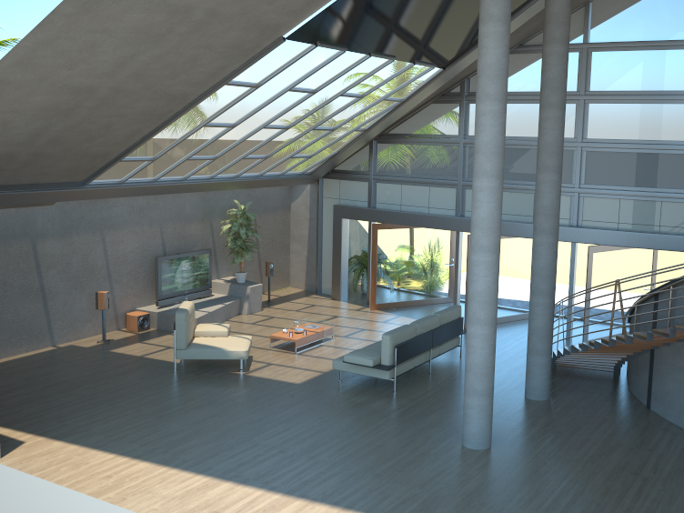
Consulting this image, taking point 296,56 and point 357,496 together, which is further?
point 296,56

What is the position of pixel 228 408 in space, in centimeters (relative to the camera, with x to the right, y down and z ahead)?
(-162, 218, 1170)

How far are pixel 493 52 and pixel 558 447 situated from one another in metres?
5.07

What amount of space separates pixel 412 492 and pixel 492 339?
86.8 inches

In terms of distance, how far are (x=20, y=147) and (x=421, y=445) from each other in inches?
267

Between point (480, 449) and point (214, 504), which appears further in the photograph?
point (480, 449)

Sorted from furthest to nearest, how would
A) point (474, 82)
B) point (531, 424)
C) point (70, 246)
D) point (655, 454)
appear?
point (474, 82), point (70, 246), point (531, 424), point (655, 454)

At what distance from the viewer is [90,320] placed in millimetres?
15570

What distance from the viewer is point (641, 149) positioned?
14.7m

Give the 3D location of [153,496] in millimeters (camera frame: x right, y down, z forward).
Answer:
(-2044, 2602, 8905)

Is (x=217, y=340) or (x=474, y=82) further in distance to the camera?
(x=474, y=82)

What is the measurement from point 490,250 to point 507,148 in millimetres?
6838

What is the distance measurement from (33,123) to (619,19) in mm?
10339

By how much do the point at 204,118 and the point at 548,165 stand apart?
5399 millimetres

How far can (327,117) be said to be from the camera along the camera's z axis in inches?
604

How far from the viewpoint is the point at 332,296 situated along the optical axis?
19397 millimetres

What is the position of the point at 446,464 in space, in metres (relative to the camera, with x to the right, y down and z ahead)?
(1.27, 2.53, 9.80)

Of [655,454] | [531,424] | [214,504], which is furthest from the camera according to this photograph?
[531,424]

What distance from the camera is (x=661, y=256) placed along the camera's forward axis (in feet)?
90.0

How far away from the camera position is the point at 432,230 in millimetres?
18746

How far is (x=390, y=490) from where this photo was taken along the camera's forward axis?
29.7 ft

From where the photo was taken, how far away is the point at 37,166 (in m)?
12.2

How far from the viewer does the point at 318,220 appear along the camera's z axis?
65.1 feet
